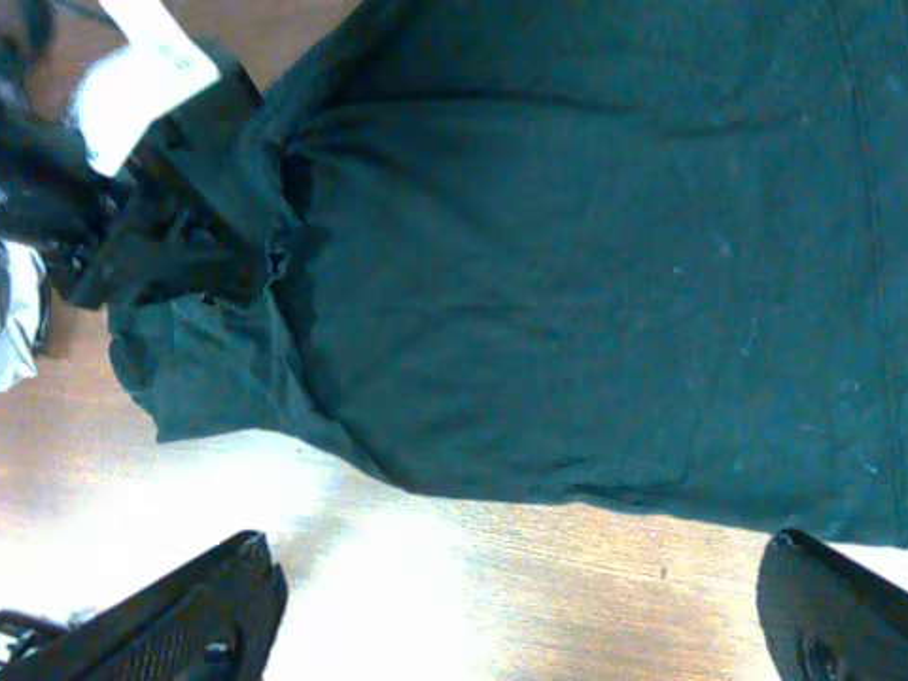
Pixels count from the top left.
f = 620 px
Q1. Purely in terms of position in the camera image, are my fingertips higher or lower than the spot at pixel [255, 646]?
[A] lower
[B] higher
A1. B

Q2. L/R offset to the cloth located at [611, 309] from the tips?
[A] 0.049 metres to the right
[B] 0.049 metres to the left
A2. A

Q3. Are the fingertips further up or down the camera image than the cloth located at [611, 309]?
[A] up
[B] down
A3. B

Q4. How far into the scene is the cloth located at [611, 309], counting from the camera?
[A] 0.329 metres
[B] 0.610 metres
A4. A

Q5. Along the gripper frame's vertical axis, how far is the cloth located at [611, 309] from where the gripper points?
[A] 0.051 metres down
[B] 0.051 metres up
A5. A

